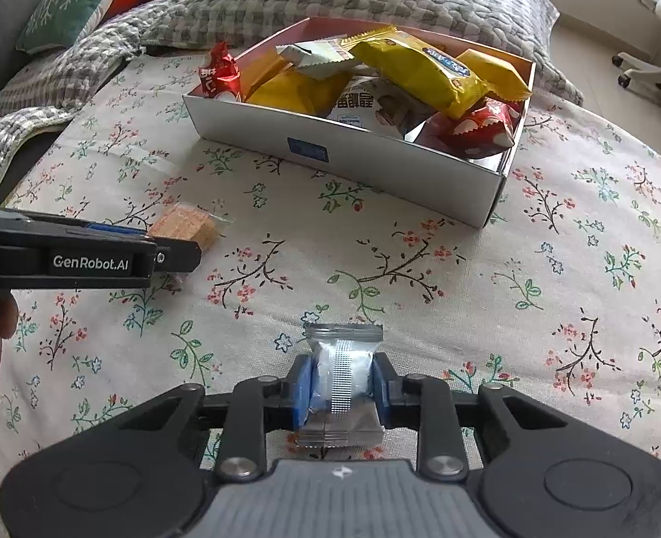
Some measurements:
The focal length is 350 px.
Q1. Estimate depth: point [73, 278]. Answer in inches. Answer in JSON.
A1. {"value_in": 3.9}

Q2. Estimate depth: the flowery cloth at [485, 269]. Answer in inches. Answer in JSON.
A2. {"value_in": 7.5}

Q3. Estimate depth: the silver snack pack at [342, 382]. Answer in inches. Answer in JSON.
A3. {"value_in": 4.8}

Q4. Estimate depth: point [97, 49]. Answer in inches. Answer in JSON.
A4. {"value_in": 13.9}

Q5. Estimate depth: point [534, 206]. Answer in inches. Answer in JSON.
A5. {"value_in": 8.4}

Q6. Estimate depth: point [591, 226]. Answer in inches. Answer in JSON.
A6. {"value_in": 8.0}

